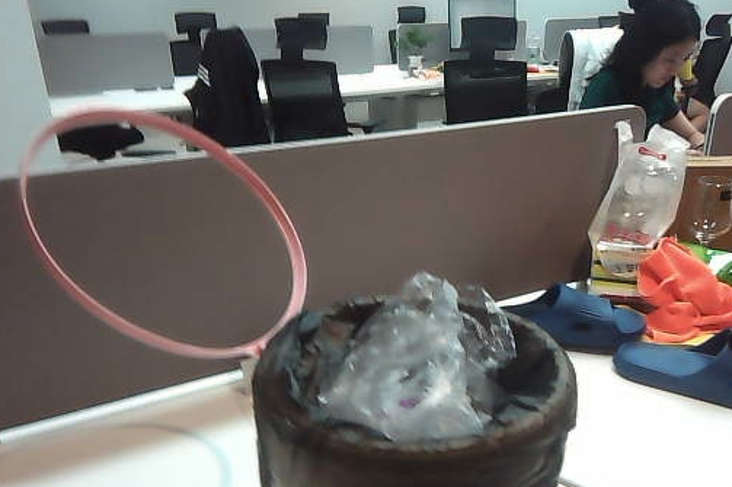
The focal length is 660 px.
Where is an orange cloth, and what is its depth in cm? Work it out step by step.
Pixel: (686, 294)
Edge pixels: (651, 338), (710, 272)
Apparent size = √((710 − 651)² + (338 − 272)²) = 89 px
Real size ≈ 15.1 cm
Distance = focal length × real size ÷ apparent size = 660 × 15.1 ÷ 89 = 112.0 cm
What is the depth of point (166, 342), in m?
0.519
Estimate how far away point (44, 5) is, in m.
4.857
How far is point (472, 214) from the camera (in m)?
1.089
